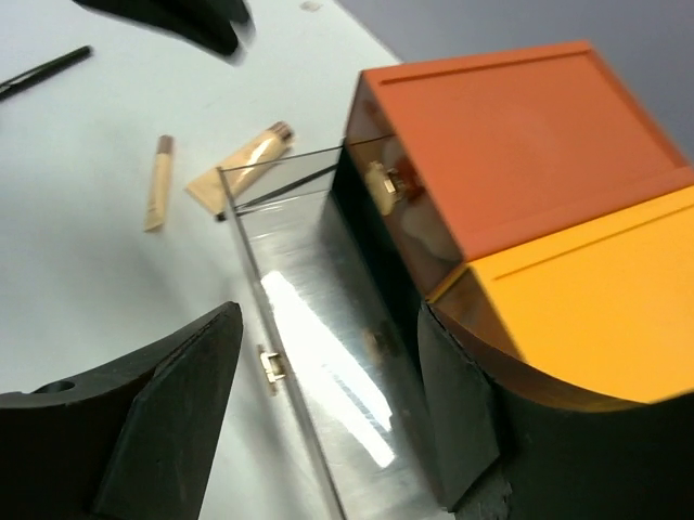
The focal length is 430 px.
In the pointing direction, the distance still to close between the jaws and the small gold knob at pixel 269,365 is 6.1 centimetres.
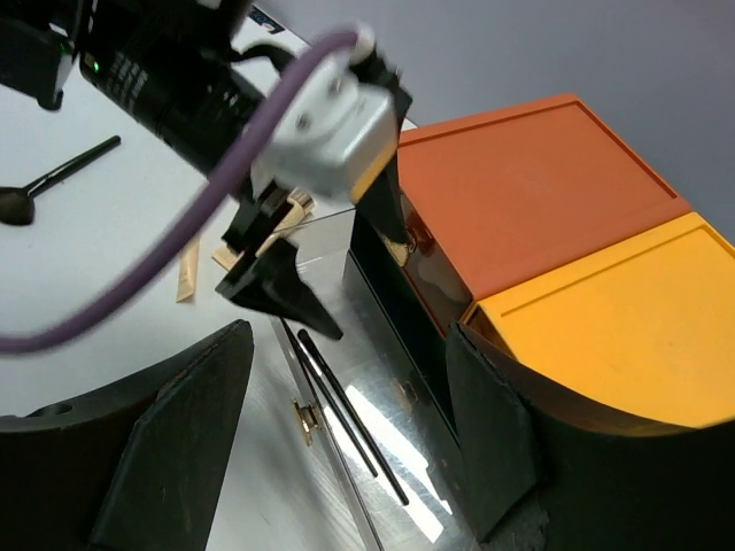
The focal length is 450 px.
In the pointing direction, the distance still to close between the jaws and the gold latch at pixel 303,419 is 5.6 centimetres.
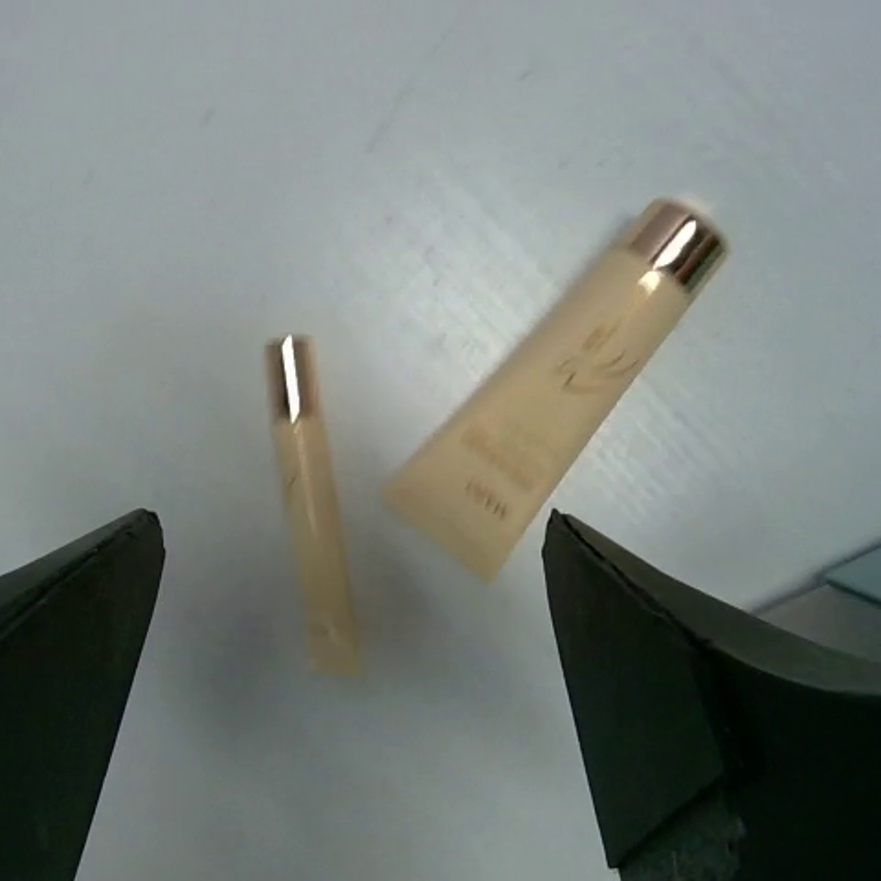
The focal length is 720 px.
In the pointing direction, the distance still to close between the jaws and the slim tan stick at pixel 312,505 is 6.8 centimetres.
